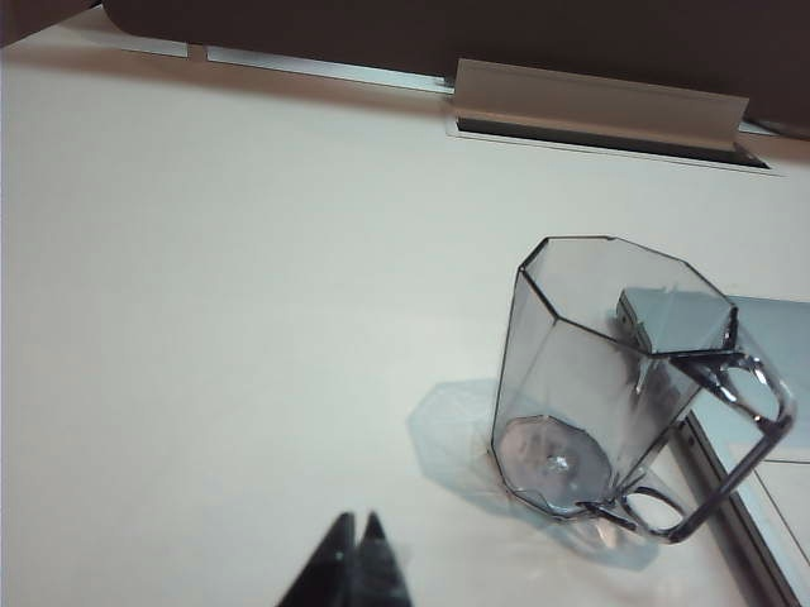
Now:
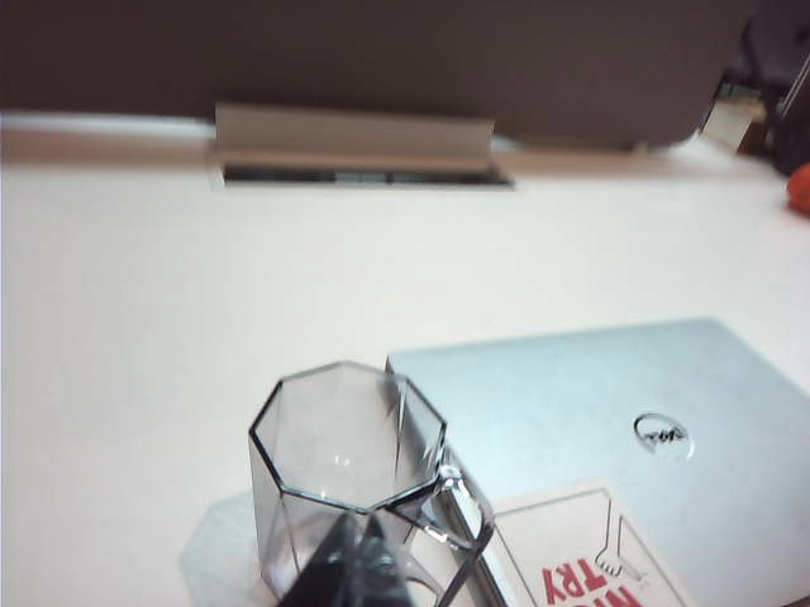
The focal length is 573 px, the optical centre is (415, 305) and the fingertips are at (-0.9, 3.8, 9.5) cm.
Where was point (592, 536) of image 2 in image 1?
out of view
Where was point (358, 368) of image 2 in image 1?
[628, 245]
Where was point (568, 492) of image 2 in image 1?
out of view
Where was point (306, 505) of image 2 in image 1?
[582, 337]
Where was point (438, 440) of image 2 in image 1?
[726, 323]
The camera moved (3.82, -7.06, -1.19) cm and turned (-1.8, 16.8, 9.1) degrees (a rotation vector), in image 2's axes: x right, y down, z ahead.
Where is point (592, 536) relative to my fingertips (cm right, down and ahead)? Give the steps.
Same point in image 1: out of view, so can't triangulate
Depth ~ 31.2 cm
Right of the camera = (x - centre x) * depth / focal length = (592 - 415) * 31.2 / 573 = 9.6 cm
Down from the camera = (y - centre y) * depth / focal length = (536 - 305) * 31.2 / 573 = 12.6 cm
From the fingertips = (right, down, depth) - fingertips = (9.6, 12.6, 31.2) - (-0.9, 3.8, 9.5) = (10.5, 8.8, 21.7) cm
Between the fingers? no
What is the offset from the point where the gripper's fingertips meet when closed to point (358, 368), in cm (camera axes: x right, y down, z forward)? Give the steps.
Same point in image 1: (628, 245)
Lens distortion: small
With the camera's turn undone = (628, 245) rotated by (1.8, -16.8, -9.1) degrees = (439, 212)
Shift in y = 212 - 368 = -156 px
Pixels from centre = 212 - 305 = -93 px
Depth = (focal length * move down - pixels from centre * move ahead) / shift = (573 * (-7.06) - (-93) * (-1.19)) / (-156) = (-4045.38 - 110.67) / (-156) = -4156.05 / (-156) = 26.6 cm
Right of the camera = (x - centre x) * depth / focal length = (358 - 415) * 26.6 / 573 = -2.6 cm
Down from the camera = (y - centre y) * depth / focal length = (368 - 305) * 26.6 / 573 = 2.9 cm
From the fingertips = (right, down, depth) - fingertips = (-2.6, 2.9, 26.6) - (-0.9, 3.8, 9.5) = (-1.7, -0.9, 17.1) cm
Between the fingers? no
